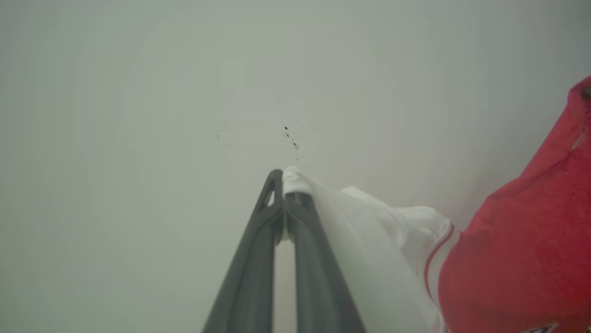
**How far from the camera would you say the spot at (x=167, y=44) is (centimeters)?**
Approximately 37.2 centimeters

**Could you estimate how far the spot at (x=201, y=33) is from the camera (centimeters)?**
Approximately 37.4 centimeters

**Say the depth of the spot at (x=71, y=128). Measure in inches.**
Approximately 14.8 inches

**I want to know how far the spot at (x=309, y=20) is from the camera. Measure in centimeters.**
Approximately 38.3 centimeters

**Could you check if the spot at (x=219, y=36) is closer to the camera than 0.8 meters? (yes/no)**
Yes

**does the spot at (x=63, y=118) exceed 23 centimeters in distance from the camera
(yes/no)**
Yes

